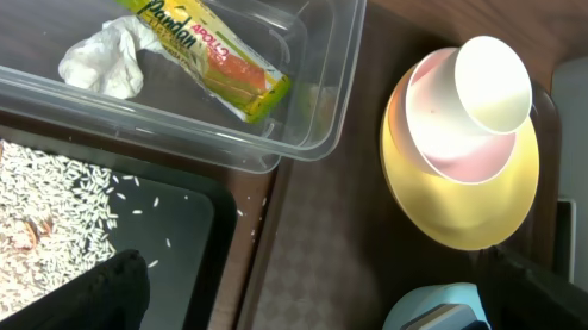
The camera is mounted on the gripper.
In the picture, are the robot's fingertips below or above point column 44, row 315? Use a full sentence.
In the picture, the robot's fingertips are above point column 44, row 315.

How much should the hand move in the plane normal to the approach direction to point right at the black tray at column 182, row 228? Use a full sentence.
It's 4 inches left and 5 inches down in the gripper's frame.

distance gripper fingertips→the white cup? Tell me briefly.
10 inches from the fingertips.

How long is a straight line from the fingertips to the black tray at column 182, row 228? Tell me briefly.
8 inches away.

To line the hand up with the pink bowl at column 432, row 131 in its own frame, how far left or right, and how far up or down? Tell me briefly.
Move 4 inches right and 3 inches down.

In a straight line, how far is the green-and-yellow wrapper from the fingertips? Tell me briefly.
9 inches in a straight line.

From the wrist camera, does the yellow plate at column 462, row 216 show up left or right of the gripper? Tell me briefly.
Right, no doubt.

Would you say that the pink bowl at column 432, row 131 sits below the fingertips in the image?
No.

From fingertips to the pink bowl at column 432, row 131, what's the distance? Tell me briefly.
I'd put it at 10 inches.

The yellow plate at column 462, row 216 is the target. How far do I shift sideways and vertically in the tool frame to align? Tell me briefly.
Move 6 inches right and 6 inches down.

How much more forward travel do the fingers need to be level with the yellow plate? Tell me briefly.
Still 9 inches.

